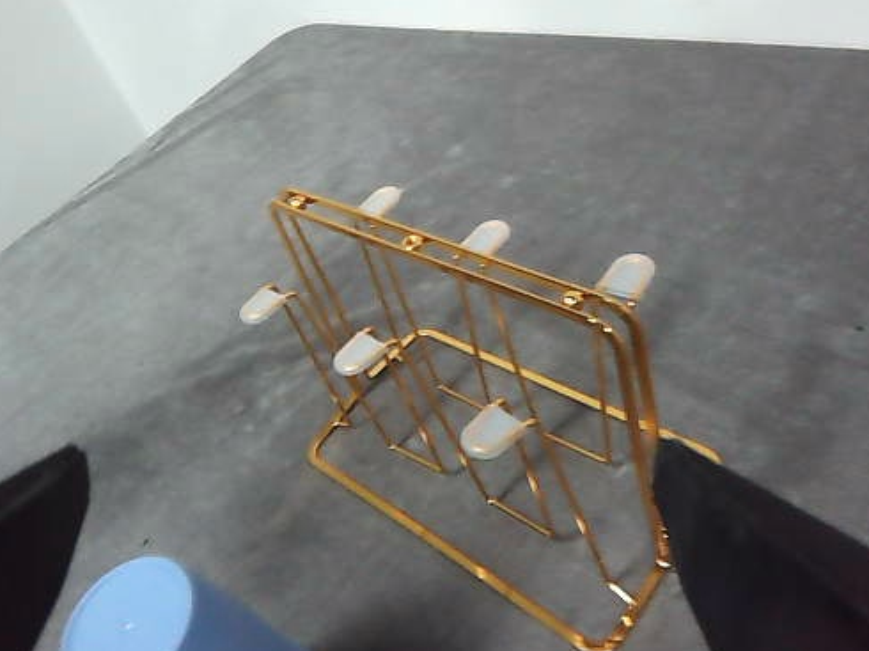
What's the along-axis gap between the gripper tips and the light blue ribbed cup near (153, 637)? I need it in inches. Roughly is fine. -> 5 in
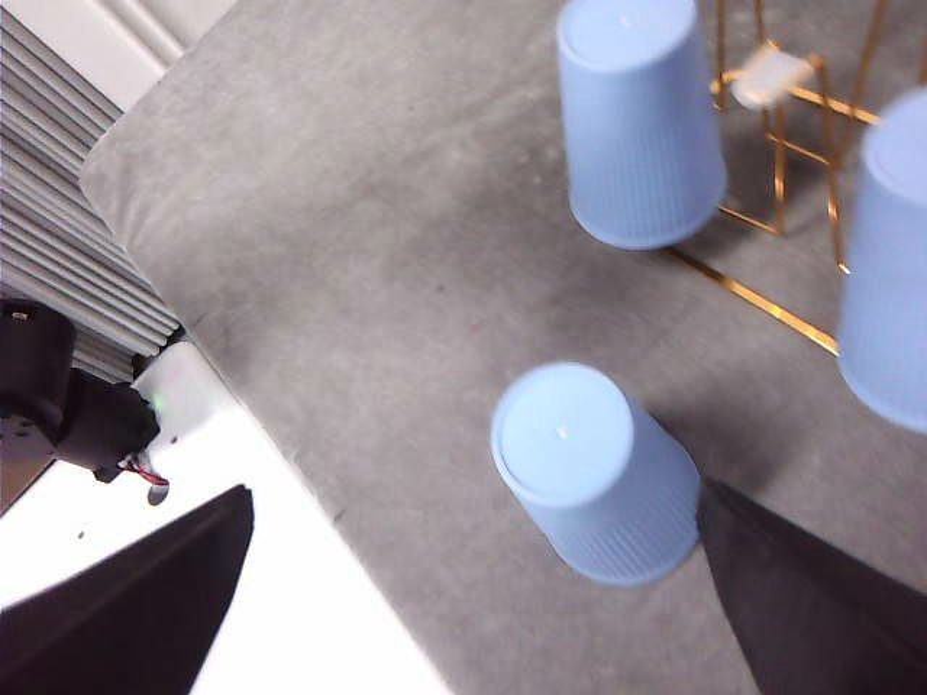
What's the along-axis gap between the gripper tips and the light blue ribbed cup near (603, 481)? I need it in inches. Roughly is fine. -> 4 in
